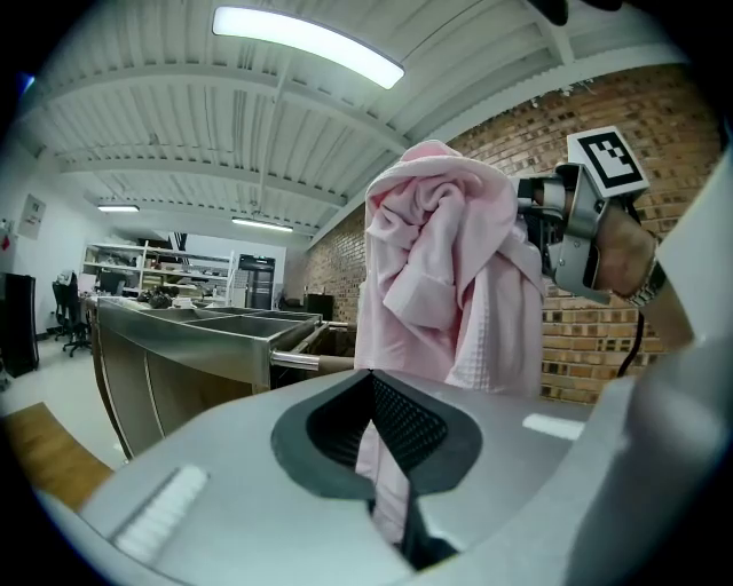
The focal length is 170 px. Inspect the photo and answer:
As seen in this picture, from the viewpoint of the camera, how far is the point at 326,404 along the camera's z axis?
66mm

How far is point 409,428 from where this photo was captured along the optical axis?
0.222 feet

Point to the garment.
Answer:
(441,264)

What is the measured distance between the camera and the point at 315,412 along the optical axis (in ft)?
0.20

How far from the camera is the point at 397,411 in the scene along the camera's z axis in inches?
2.94

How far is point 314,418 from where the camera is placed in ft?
0.19

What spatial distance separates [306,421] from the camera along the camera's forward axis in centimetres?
5.3
